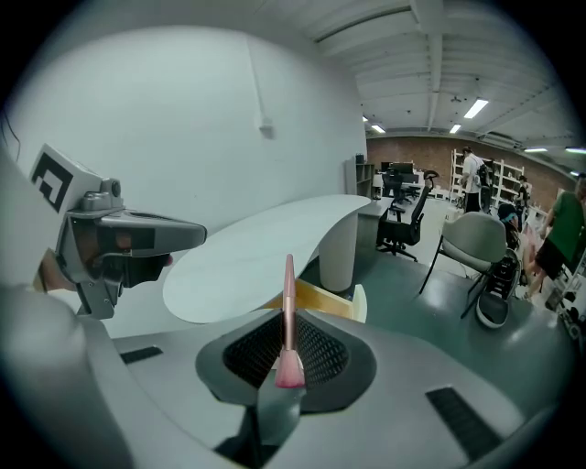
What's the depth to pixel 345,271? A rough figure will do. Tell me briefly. The camera is separated from pixel 345,271 by 101 centimetres.
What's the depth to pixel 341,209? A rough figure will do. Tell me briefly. The camera is separated from pixel 341,209 by 73 centimetres.
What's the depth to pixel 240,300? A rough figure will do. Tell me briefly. The camera is separated from pixel 240,300 by 29 centimetres.
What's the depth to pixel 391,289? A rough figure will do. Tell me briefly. The camera is separated from pixel 391,289 by 103 centimetres.
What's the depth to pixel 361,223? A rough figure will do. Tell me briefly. The camera is separated from pixel 361,223 by 155 centimetres.
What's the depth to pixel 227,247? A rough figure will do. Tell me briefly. The camera is separated from pixel 227,247 by 53 centimetres.
